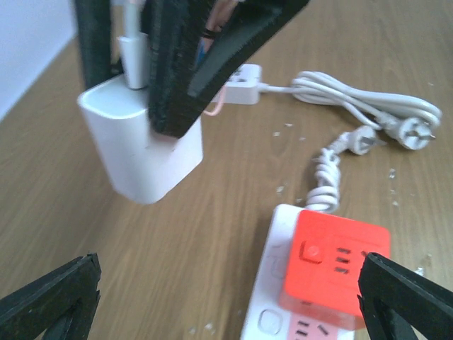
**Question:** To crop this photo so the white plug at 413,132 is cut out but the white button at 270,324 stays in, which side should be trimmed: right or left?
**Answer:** right

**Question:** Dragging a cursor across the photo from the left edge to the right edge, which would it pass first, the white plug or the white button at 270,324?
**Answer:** the white button

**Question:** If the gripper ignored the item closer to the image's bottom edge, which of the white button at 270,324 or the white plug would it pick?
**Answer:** the white plug

